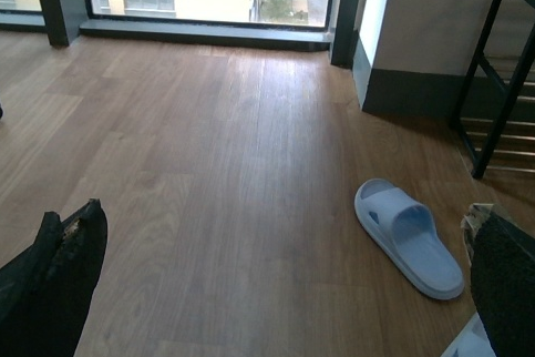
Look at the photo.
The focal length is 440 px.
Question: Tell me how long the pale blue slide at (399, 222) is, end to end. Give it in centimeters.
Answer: Around 23.6 cm.

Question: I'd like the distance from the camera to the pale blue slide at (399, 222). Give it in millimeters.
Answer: Around 719 mm.

